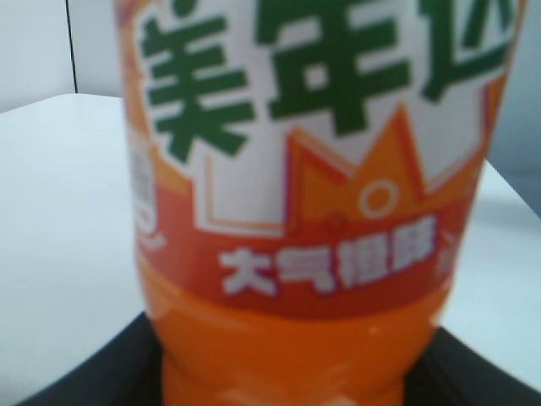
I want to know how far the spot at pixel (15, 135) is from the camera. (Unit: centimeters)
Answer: I'd estimate 43.5 cm.
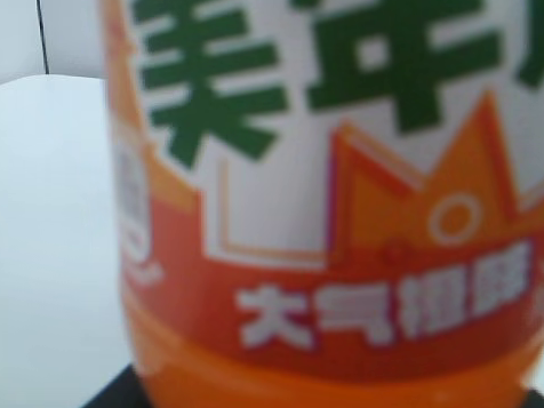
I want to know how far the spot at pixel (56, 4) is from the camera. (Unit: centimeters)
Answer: I'd estimate 60.0 cm.
